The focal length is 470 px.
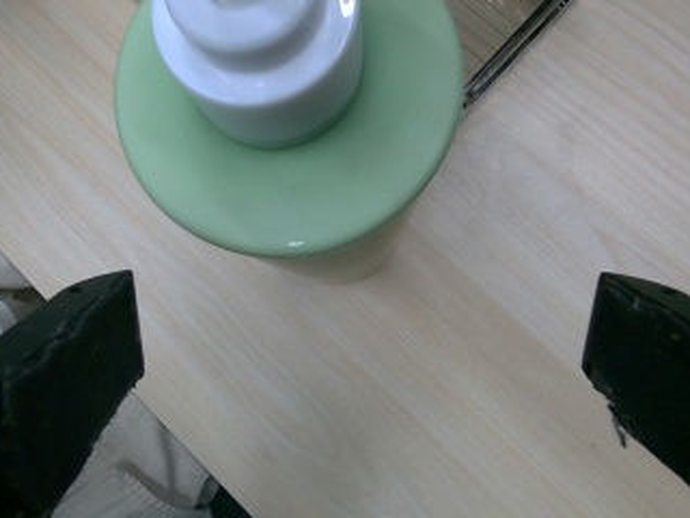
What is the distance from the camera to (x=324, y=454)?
272 millimetres

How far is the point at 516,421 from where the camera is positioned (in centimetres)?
26.8

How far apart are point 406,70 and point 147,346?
246 millimetres

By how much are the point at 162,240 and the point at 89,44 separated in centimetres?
14.4

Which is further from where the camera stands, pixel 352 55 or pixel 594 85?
pixel 594 85

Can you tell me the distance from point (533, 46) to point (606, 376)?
257mm

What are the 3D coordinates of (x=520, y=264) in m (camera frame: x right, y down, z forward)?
(0.101, 0.003, 0.276)

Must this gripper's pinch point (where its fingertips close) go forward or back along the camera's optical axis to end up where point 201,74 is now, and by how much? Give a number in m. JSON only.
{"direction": "back", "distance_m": 0.036}

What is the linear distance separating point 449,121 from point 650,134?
0.241 m

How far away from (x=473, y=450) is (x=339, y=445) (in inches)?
2.98

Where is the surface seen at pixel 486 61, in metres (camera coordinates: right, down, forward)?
(0.085, -0.119, 0.286)

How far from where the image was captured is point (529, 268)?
0.276 m

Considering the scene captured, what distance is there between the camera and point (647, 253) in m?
0.273

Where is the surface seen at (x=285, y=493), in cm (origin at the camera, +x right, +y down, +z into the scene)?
(-3.5, 13.7, 27.1)

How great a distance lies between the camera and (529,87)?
0.285m

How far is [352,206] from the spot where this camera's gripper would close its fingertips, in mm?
22

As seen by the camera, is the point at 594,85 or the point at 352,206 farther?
the point at 594,85

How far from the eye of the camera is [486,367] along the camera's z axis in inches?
10.71

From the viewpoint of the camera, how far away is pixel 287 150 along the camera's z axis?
99 millimetres

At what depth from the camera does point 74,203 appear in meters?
0.293

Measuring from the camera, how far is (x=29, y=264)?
29.1 cm

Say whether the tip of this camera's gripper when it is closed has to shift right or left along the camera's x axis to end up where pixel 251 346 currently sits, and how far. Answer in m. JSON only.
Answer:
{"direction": "left", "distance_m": 0.059}

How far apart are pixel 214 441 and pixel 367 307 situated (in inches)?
4.78

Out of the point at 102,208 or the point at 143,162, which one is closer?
the point at 143,162

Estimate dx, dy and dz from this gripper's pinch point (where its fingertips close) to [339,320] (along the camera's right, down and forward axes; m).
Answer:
(-0.006, 0.030, 0.166)
